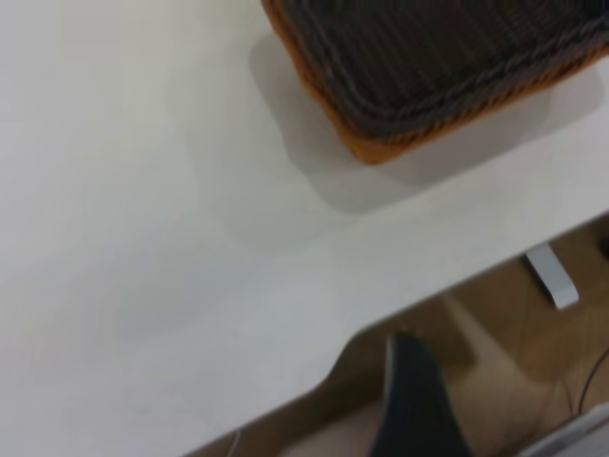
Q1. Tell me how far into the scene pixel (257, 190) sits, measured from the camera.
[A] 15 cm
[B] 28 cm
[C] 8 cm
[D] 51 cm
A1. D

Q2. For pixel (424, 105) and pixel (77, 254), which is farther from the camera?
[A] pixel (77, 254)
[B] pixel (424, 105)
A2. A

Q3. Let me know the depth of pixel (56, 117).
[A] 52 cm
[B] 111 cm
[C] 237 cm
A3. A

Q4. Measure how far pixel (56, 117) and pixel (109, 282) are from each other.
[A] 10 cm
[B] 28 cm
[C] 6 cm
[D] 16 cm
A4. D

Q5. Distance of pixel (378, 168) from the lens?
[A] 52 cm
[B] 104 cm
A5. A

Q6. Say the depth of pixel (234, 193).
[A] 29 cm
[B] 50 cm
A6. B

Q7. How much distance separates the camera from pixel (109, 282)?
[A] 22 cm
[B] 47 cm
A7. B

